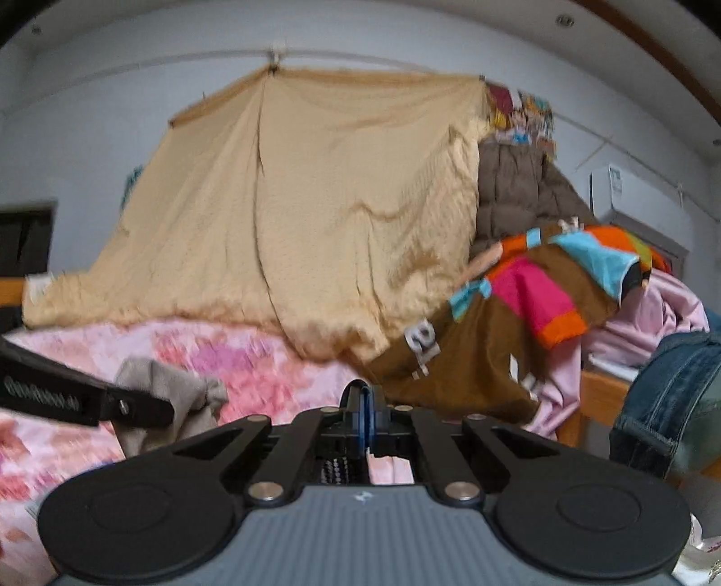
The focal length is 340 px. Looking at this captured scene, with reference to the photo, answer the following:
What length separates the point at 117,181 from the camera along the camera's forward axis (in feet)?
3.470

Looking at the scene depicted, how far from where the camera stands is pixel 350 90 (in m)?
1.092

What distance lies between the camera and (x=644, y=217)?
42.39 inches

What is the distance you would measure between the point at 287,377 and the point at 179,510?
57.8 cm

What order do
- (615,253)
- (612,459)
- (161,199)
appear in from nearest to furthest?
1. (612,459)
2. (615,253)
3. (161,199)

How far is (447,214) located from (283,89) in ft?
2.965

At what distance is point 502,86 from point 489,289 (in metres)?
1.259

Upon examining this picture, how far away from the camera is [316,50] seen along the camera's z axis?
1080 mm

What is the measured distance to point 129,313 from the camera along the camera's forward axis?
25.46 inches

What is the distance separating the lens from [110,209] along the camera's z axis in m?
1.061

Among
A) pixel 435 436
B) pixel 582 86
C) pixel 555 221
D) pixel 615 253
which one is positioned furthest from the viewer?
pixel 582 86

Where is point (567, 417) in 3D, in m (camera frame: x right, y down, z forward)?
(0.268, 0.138, 0.369)

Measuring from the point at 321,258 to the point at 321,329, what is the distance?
312mm

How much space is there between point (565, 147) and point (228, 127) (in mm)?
1455

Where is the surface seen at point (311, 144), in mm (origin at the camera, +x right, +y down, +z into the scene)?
(-181, -569, 1020)

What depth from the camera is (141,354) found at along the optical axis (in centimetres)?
55.4

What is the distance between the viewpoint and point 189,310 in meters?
0.672

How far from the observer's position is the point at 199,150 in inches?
39.71

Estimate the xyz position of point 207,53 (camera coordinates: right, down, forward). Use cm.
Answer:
(-70.6, -116.4, 103.1)

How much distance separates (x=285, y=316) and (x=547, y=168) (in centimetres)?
81.7

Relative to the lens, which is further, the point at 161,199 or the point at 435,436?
the point at 161,199

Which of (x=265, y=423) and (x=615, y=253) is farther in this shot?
(x=615, y=253)
